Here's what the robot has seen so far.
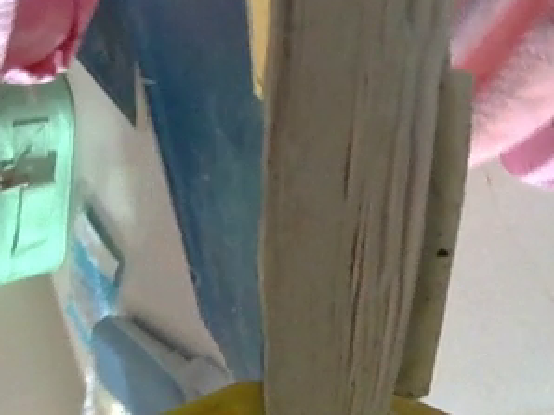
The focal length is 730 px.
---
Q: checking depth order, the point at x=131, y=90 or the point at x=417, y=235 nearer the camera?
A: The point at x=417, y=235.
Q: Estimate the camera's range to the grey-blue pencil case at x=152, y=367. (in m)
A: 0.600 m.
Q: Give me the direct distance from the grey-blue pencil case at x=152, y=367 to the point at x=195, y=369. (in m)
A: 0.041 m.
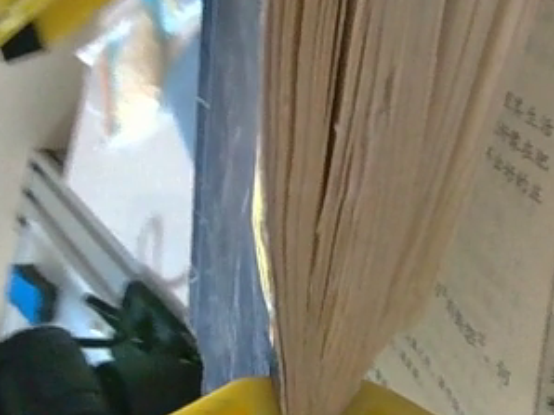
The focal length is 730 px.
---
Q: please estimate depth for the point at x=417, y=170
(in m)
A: 0.074 m.
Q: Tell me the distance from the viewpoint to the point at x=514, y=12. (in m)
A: 0.074 m.
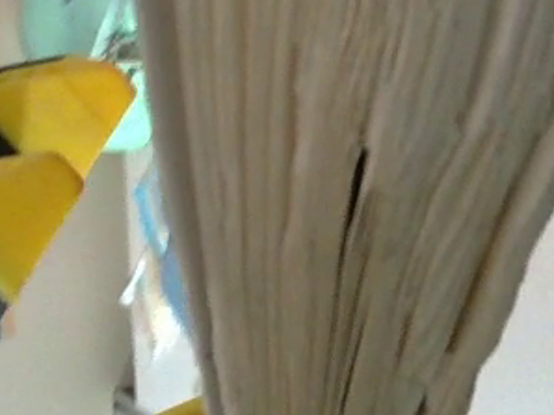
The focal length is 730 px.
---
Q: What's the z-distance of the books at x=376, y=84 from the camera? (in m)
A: 0.054 m.
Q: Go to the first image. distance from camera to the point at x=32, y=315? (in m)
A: 0.911 m.
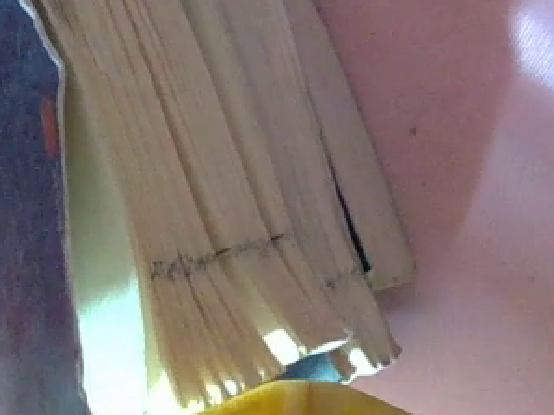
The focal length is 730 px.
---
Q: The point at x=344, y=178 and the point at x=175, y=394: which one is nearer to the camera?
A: The point at x=175, y=394.
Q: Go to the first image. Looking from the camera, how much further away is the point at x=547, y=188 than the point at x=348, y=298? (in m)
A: 0.232 m.
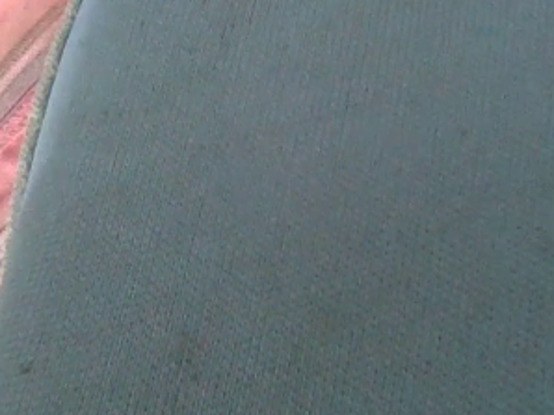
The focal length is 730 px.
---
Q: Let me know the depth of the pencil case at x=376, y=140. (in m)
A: 0.063 m.
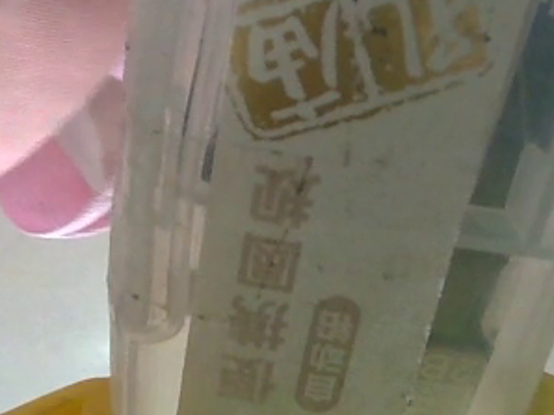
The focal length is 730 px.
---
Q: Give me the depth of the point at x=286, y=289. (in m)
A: 0.074 m.
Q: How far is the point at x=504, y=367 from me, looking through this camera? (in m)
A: 0.075 m.
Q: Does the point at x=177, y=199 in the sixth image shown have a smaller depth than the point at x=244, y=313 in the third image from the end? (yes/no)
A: Yes.
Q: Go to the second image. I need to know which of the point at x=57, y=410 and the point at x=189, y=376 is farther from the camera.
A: The point at x=189, y=376.
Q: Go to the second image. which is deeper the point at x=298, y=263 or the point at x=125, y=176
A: The point at x=125, y=176.
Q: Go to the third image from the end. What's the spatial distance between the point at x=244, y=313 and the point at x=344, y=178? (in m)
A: 0.032 m.
